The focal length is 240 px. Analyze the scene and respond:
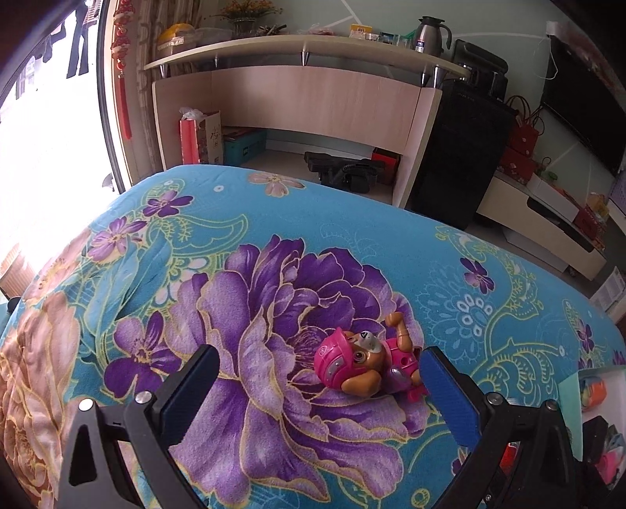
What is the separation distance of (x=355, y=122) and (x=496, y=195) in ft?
2.68

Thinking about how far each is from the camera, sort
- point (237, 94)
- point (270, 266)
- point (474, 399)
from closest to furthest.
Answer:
1. point (474, 399)
2. point (270, 266)
3. point (237, 94)

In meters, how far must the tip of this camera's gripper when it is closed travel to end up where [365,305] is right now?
0.07

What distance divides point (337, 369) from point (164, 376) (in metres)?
0.11

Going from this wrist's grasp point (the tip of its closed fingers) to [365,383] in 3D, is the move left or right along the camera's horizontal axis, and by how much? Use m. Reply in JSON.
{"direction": "right", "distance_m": 0.026}

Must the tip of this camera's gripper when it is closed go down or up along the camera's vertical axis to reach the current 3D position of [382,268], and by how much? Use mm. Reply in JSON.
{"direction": "up", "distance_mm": 42}

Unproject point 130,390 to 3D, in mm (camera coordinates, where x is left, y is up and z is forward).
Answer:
(125, -76, 110)

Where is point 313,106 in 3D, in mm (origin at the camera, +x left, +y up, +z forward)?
(22, 892, 1034)

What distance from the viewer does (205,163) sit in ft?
3.41

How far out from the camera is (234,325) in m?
0.16

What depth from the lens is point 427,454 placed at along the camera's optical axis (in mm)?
110

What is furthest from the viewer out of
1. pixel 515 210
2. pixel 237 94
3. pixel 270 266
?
pixel 237 94

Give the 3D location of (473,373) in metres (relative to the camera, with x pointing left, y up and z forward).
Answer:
(-0.123, -0.077, 0.149)

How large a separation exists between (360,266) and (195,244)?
15.4cm

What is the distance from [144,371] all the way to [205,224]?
157 mm

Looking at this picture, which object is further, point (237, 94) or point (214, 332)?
point (237, 94)

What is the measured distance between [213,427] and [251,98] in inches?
58.47

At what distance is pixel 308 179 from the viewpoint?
1.18 m

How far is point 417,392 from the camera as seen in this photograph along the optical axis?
0.13 meters

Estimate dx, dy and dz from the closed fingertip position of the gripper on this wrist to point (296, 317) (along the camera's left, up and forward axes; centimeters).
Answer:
(1.5, 0.5, 4.0)

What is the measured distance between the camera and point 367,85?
34.62 inches

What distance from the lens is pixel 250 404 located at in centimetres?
12.5

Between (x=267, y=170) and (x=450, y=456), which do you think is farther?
(x=267, y=170)

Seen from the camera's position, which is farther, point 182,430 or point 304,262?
point 304,262

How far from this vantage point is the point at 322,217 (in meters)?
0.25

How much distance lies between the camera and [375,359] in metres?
0.13

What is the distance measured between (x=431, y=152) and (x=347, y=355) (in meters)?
1.09
